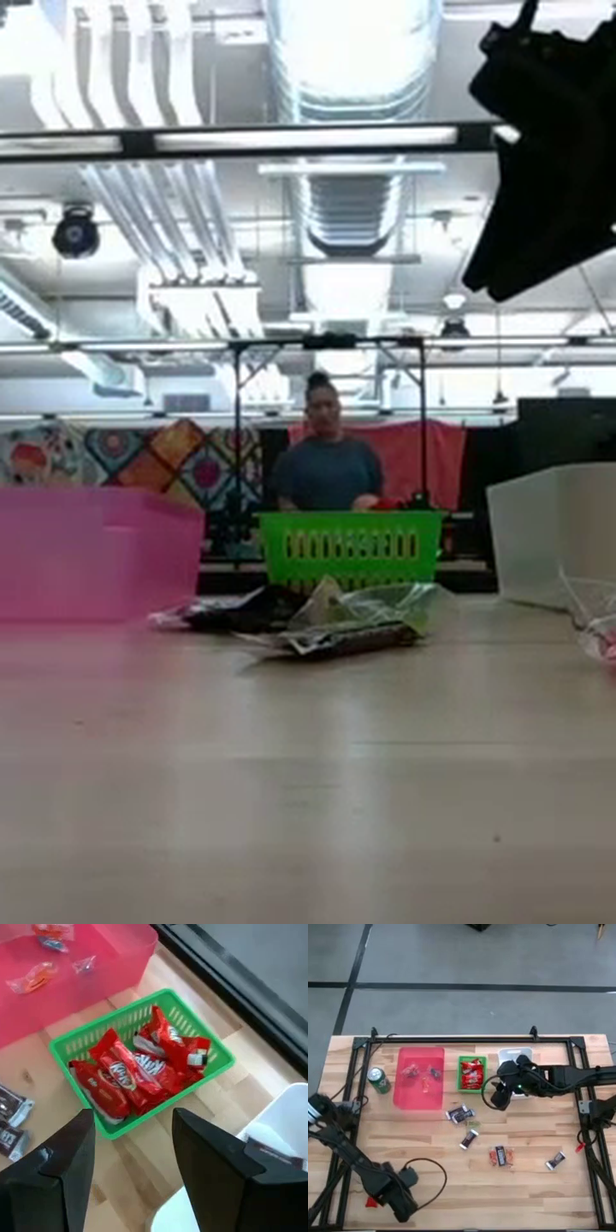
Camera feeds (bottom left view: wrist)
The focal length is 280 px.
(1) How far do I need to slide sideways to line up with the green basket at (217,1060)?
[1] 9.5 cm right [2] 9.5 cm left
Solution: [1]
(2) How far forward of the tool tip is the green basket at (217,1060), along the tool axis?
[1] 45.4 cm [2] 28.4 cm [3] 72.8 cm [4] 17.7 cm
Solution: [4]
